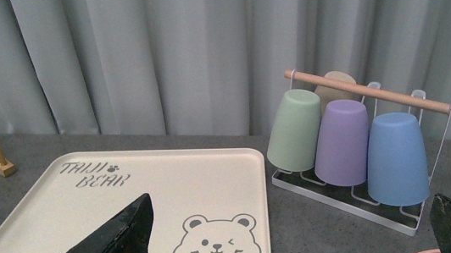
The off-center distance of the cup stand at (350,204) from the gripper centerline is 131 millimeters right.
The forward offset of the cup stand at (350,204) from the gripper's fingertips along the gripper's pointing direction is 304 millimeters.
